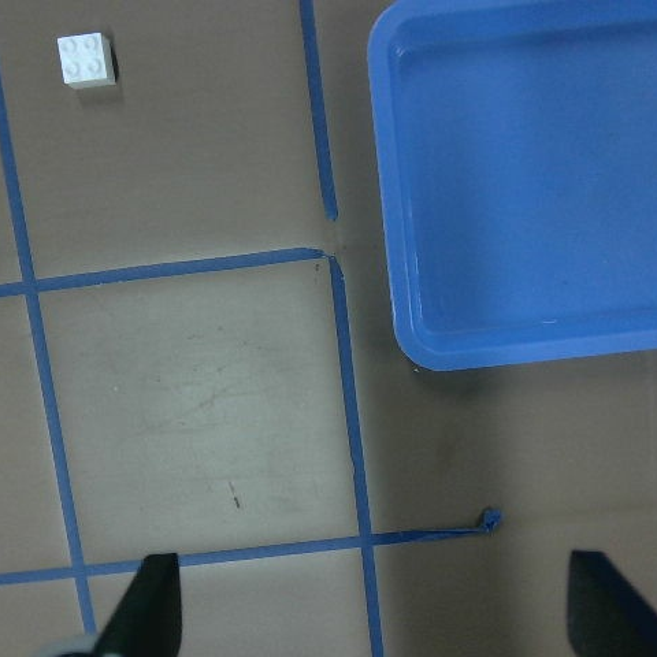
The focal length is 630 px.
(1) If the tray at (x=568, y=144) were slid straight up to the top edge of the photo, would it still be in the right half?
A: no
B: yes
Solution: B
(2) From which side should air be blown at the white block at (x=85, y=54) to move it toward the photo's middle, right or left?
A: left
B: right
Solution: A
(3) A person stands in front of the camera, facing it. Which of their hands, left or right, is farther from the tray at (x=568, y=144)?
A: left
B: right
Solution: B
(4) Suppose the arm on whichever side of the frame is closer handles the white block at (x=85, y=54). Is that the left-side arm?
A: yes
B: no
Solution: A
